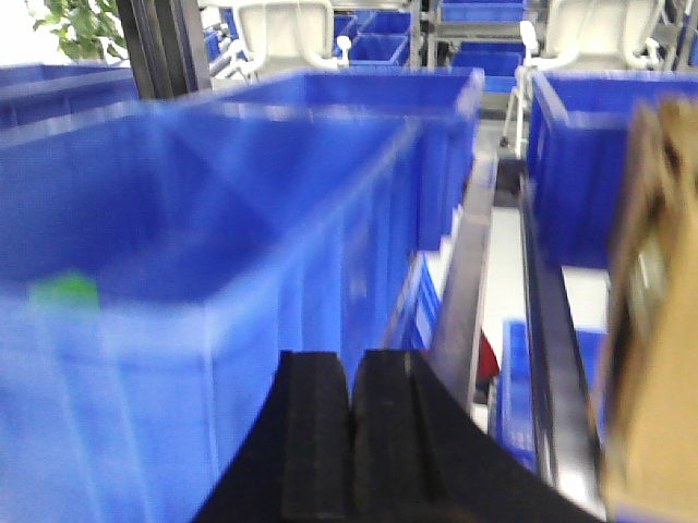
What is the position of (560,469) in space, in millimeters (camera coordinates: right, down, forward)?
(128, 136, 331)

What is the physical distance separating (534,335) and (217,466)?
34.3 centimetres

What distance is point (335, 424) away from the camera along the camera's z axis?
0.295 ft

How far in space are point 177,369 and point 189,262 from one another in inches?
19.10

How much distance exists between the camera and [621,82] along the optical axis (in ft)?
2.70

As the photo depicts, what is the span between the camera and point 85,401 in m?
0.20

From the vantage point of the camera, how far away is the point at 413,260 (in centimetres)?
59.6

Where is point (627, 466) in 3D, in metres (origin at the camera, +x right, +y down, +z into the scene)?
(0.144, 0.115, 0.282)

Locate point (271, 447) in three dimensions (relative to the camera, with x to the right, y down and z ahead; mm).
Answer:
(-12, 31, 84)

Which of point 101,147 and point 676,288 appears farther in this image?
point 101,147

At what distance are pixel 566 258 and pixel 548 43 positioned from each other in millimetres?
1648

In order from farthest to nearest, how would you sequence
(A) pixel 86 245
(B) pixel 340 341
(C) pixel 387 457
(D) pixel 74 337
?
(A) pixel 86 245
(B) pixel 340 341
(D) pixel 74 337
(C) pixel 387 457

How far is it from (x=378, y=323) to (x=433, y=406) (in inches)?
16.30

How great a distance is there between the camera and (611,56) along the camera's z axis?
189.8 centimetres

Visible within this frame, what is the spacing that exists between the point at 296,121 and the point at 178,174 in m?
0.15

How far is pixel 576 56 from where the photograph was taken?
1926 millimetres

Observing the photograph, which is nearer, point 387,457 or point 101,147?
point 387,457

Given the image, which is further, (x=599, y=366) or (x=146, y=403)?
(x=599, y=366)

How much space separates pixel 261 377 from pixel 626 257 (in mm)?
184

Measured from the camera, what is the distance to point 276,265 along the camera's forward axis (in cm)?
21.3

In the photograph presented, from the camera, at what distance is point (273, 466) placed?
0.260ft

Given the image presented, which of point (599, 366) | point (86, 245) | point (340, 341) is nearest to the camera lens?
point (599, 366)

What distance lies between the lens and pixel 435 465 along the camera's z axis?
0.258 ft
